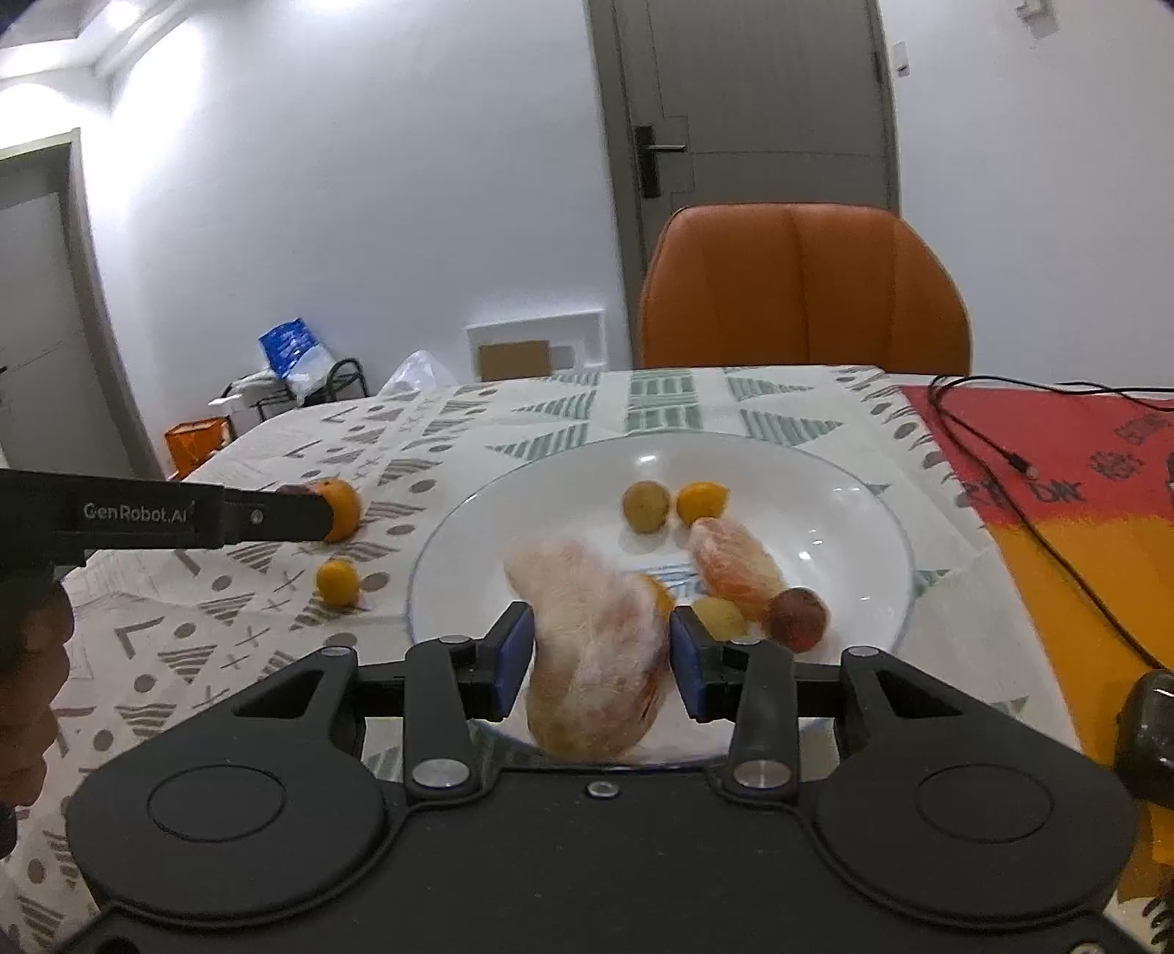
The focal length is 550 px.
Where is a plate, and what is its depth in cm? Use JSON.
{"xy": [844, 514], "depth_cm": 23.4}
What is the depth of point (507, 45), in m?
1.268
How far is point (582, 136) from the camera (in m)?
1.412
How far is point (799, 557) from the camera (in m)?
0.241
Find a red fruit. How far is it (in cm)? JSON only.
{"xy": [797, 618], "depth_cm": 19.2}
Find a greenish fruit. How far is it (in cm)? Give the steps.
Pixel: (646, 507)
Opposite edges: (646, 480), (646, 534)
Size in pixels = 534 − 480 = 54 px
Physical size ≈ 2.8 cm
Distance from the camera = focal length × physical size ÷ size in pixels = 550 × 2.8 ÷ 54 = 28.5 cm
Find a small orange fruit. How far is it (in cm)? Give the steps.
Pixel: (703, 501)
Opposite edges: (675, 510), (729, 491)
Size in pixels = √((729 − 675)² + (510 − 491)²) = 57 px
Physical size ≈ 2.9 cm
Distance from the camera = focal length × physical size ÷ size in pixels = 550 × 2.9 ÷ 57 = 28.0 cm
